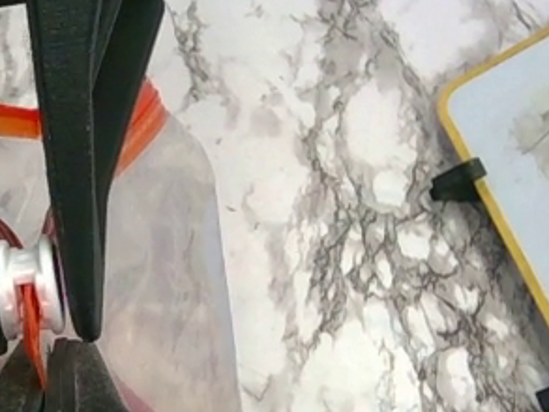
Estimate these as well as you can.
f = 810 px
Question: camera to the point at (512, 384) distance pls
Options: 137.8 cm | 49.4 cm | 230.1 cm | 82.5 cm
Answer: 49.4 cm

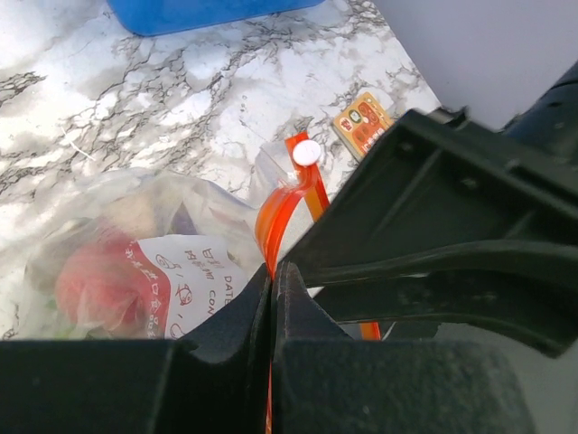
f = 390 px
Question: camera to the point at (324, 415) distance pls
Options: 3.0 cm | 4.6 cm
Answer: 3.0 cm

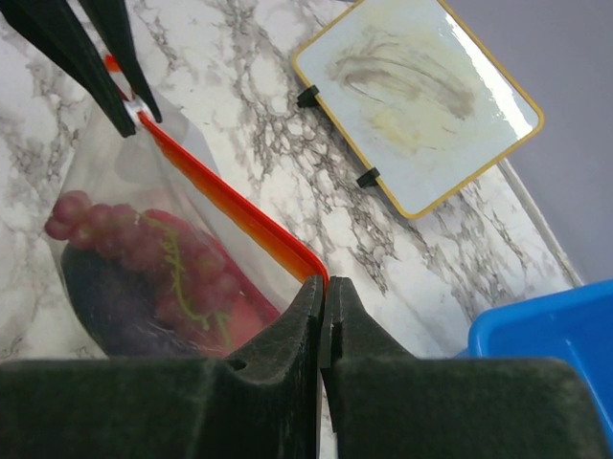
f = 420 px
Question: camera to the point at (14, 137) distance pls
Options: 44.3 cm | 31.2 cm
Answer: 44.3 cm

